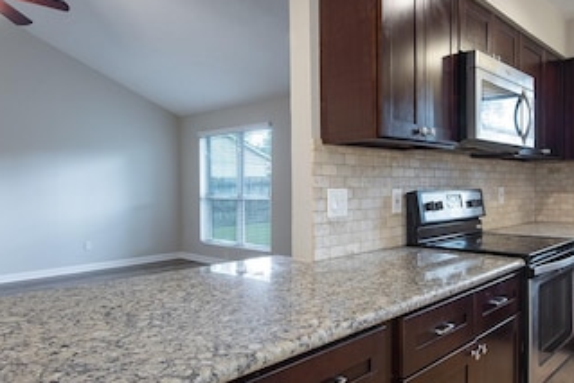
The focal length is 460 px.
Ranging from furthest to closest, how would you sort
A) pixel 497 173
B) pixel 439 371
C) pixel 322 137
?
1. pixel 497 173
2. pixel 322 137
3. pixel 439 371

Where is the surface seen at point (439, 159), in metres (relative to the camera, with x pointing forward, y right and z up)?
(2.59, 0.92, 0.19)

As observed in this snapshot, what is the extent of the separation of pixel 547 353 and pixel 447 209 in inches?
34.9

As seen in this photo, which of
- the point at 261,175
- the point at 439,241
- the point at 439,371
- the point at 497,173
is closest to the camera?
the point at 439,371

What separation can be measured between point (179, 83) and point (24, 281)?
3353 millimetres

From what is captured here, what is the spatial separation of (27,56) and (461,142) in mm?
6673

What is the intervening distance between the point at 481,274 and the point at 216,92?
577 centimetres

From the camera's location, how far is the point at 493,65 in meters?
2.17

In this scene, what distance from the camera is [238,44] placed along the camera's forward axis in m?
5.22

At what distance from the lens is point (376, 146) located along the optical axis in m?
2.13

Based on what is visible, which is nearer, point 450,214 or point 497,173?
point 450,214

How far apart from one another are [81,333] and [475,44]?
215cm

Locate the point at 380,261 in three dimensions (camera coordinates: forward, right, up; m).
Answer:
(1.86, 0.40, -0.29)

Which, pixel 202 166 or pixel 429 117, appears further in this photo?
pixel 202 166

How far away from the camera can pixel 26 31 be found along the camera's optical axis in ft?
22.8

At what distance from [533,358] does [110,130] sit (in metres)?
7.10

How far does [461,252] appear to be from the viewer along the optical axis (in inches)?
81.3

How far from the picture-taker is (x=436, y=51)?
79.0 inches

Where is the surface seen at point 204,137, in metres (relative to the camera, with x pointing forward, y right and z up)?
(7.90, -1.27, 0.89)

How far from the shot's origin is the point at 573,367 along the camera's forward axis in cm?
228

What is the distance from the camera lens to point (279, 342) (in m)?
0.98

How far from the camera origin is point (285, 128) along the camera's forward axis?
6436mm
